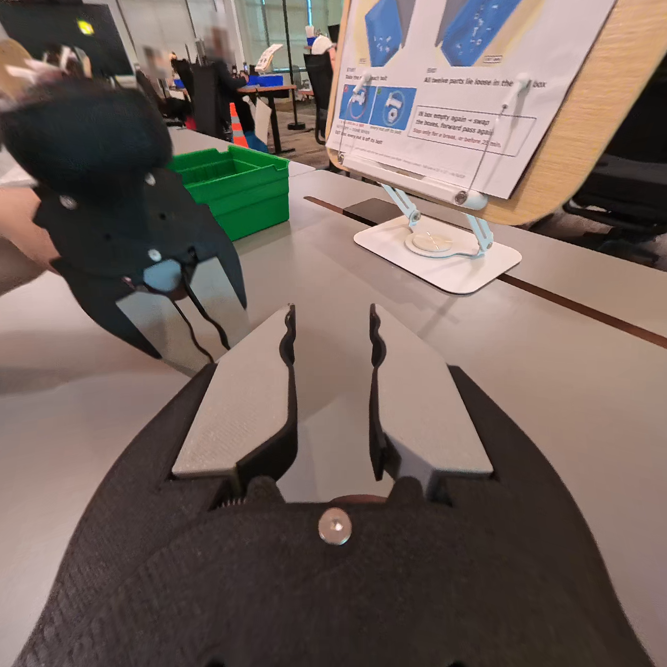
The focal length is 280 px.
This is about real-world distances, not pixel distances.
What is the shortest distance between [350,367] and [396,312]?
0.10 metres

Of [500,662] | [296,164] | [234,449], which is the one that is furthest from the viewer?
[296,164]

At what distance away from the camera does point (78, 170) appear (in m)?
0.09

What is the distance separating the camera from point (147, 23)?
192.48 inches

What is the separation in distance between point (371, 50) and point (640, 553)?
1.674 feet

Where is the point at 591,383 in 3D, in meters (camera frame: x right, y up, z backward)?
(0.238, -0.047, -0.259)

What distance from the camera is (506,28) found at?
0.744 feet

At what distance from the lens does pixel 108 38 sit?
13.799 feet

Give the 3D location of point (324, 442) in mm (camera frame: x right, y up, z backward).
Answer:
(-8, -88, -228)

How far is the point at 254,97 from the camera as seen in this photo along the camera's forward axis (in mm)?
4038

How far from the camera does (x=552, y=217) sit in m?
2.27

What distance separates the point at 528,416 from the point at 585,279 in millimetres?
266

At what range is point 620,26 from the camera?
0.18m

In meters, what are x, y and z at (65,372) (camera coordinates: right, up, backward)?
(-0.278, -0.041, -0.291)

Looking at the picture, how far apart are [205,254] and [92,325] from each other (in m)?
0.27

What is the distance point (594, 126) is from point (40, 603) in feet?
1.55

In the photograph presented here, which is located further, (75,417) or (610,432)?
(75,417)

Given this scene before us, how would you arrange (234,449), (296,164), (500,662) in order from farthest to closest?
1. (296,164)
2. (234,449)
3. (500,662)

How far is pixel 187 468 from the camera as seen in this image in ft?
0.21

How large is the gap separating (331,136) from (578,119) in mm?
296

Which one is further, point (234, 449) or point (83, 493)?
point (83, 493)

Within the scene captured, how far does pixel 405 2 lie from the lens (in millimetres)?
285

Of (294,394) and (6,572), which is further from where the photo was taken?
(6,572)
